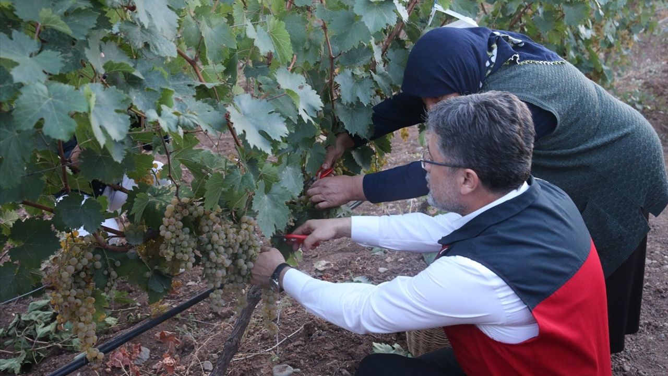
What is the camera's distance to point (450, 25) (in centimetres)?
261

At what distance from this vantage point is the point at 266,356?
122 inches

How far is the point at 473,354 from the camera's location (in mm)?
1978

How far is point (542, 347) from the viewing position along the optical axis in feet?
6.03

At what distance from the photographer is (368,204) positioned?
193 inches

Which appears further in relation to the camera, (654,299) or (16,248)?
(654,299)

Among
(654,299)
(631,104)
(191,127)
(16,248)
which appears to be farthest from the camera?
(631,104)

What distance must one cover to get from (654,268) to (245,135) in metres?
3.51

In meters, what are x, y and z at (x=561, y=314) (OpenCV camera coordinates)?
(0.68, 0.38, 1.81)

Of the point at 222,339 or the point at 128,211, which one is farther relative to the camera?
the point at 222,339

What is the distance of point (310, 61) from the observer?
2.32 meters

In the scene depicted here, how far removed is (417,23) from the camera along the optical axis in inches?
114

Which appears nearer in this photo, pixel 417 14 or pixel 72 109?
pixel 72 109

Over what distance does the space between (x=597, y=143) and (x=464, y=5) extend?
0.98 meters

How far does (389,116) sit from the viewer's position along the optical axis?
2.73 meters

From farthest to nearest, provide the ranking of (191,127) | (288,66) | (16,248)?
1. (288,66)
2. (16,248)
3. (191,127)

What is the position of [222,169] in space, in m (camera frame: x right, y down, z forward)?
(-0.36, -0.06, 1.96)

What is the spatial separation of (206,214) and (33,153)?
54cm

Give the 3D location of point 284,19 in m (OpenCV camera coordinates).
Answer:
(-0.17, -0.59, 2.12)

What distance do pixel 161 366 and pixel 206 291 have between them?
40cm

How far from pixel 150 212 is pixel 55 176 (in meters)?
0.31

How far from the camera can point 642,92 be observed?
809cm

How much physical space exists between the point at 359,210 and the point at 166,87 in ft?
11.1
